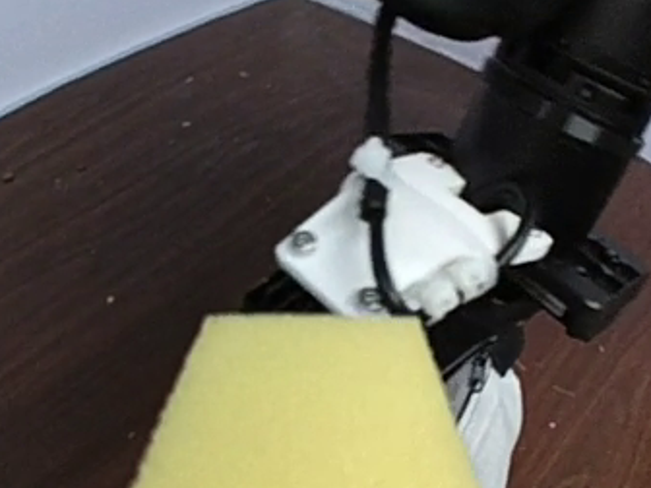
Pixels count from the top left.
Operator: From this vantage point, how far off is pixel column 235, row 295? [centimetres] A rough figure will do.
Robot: 46cm
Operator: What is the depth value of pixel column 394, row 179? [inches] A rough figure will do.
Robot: 7in
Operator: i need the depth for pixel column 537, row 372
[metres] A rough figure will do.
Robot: 0.44m
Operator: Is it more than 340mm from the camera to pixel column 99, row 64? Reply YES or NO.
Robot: YES
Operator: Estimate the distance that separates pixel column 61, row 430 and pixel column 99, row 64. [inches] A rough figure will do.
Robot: 18in
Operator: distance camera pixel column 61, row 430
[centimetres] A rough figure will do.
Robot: 37cm
